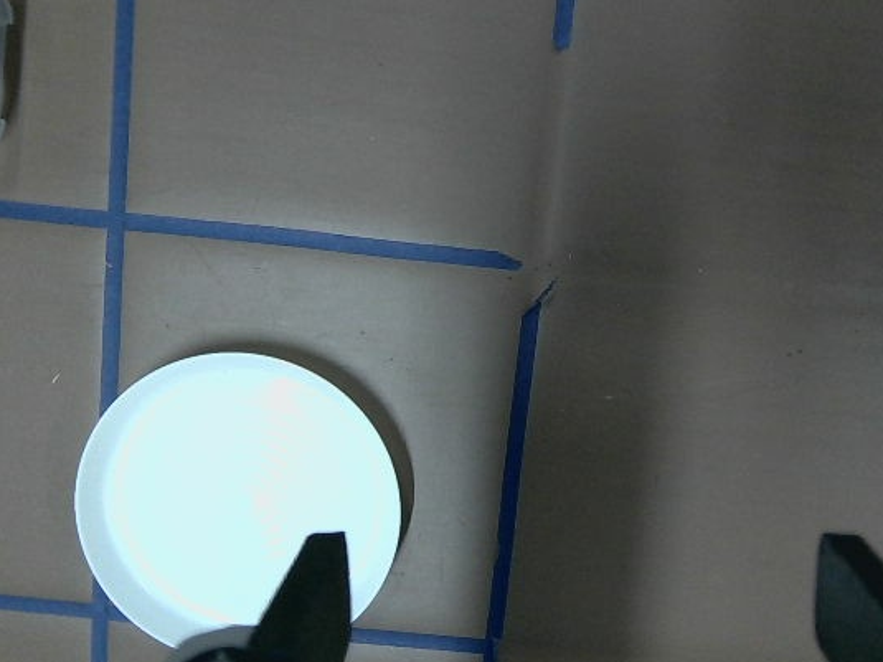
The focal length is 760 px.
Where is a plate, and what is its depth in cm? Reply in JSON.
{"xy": [228, 456], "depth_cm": 44.2}
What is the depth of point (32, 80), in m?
0.419
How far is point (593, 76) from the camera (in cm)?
42.2
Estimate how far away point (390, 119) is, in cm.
42.4
